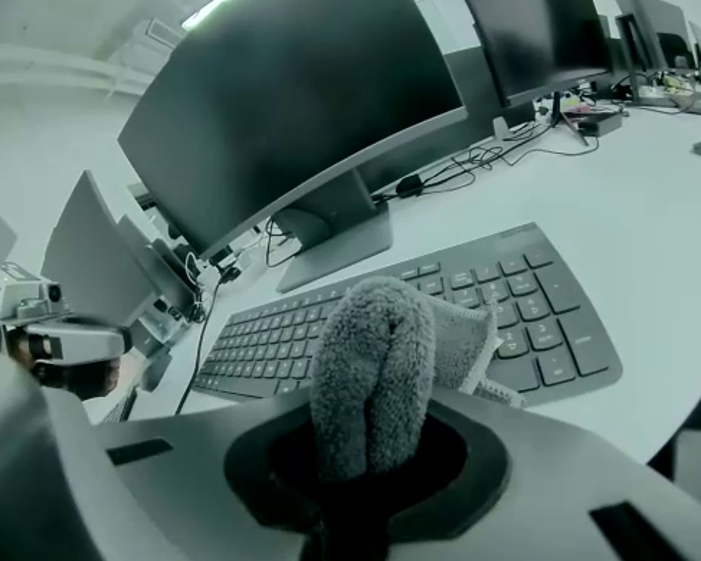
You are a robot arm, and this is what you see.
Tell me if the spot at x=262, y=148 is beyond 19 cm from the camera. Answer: Yes.
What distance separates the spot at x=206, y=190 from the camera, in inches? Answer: 13.0
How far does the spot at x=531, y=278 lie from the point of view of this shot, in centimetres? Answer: 11.5
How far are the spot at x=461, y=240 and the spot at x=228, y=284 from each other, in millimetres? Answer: 525
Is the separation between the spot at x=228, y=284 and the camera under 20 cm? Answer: No.
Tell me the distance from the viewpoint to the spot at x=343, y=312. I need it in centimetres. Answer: 6.6
